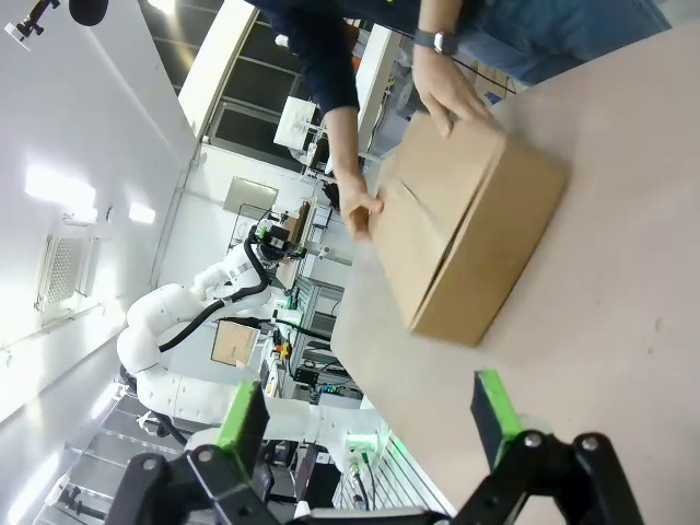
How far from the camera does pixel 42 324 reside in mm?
2166

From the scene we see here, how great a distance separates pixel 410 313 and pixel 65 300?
9.798ft

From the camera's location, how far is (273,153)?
5271 mm

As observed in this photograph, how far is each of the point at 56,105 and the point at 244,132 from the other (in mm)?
3521

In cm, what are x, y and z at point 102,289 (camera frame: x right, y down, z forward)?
(-227.5, 17.1, 314.4)

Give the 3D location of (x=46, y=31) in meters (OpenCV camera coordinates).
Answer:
(-1.585, -1.248, 1.337)

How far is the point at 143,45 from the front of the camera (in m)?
2.526

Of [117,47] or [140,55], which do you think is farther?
[140,55]

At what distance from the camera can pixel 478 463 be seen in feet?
1.385

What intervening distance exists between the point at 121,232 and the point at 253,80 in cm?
289.7

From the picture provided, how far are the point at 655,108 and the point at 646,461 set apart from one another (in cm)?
32.7

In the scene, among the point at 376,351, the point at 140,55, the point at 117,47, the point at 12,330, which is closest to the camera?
the point at 376,351

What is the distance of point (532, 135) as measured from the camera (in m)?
0.493

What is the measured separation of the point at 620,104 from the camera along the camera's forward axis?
1.111 feet

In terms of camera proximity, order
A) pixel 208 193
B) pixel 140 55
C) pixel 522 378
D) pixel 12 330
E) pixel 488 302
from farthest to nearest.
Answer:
pixel 208 193 → pixel 140 55 → pixel 12 330 → pixel 488 302 → pixel 522 378

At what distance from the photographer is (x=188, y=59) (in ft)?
14.758

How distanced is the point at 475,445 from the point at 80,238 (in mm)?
3078

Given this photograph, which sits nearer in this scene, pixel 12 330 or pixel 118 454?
pixel 12 330

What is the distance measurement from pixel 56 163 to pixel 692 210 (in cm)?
281.9

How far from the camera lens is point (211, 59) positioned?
176.38 inches

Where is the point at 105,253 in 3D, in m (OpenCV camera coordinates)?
(-2.182, -0.155, 3.070)

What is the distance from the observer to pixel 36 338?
81.22 inches

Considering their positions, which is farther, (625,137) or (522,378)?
(522,378)
